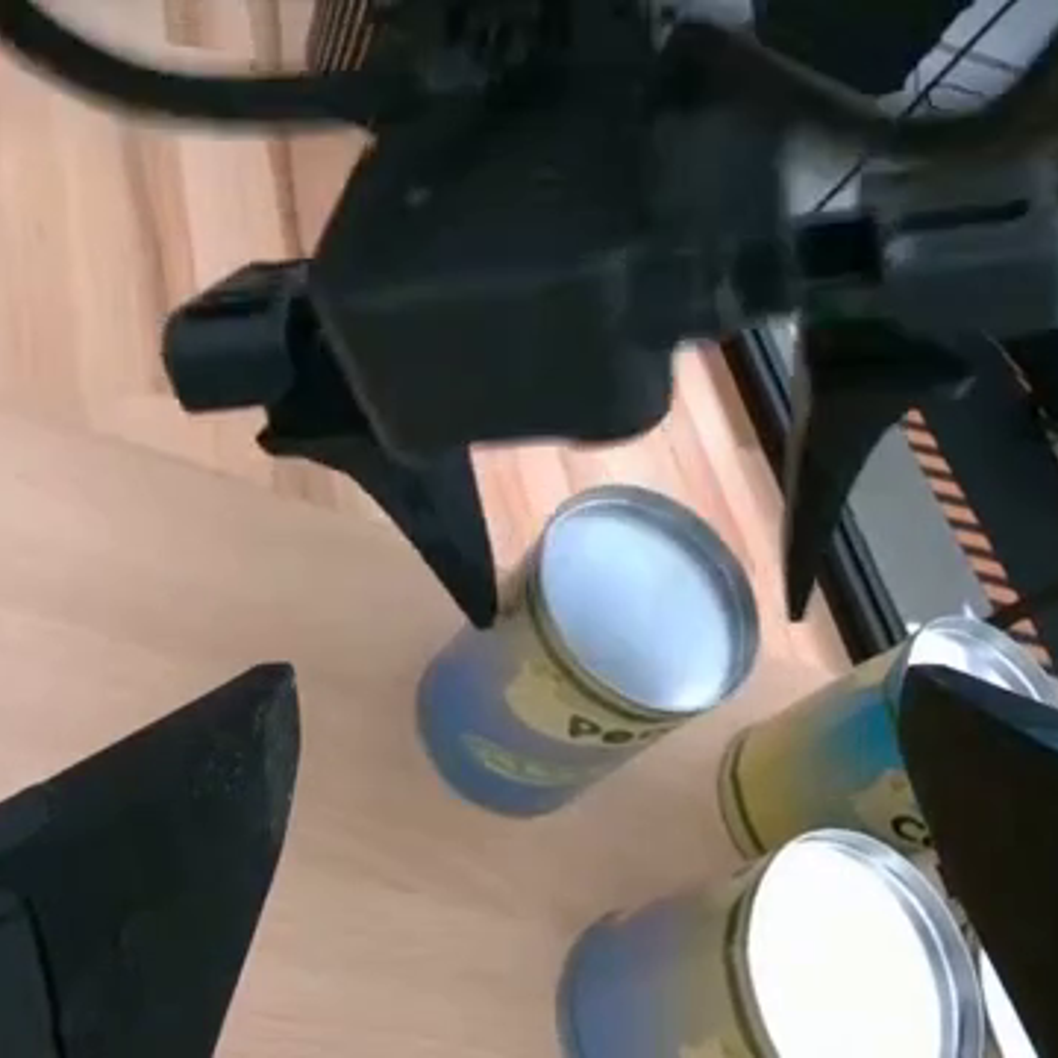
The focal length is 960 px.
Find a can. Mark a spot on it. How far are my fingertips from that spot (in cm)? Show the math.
Where the fingertips would meet: at (617, 698), depth ~ 10.9 cm
Can: at (612, 650), depth ~ 23.9 cm
Forward = object depth - fingertip depth = 23.9 - 10.9 = 13.0 cm
Right of the fingertips ~ 1.1 cm
Down from the fingertips ~ 1.0 cm
Total distance = sqrt(forward**2 + right**2 + down**2) = sqrt(13.0**2 + 1.1**2 + 1.0**2) = 13.1 cm
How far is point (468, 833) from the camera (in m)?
0.307
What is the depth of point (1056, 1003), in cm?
8.2
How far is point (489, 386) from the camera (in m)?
0.139
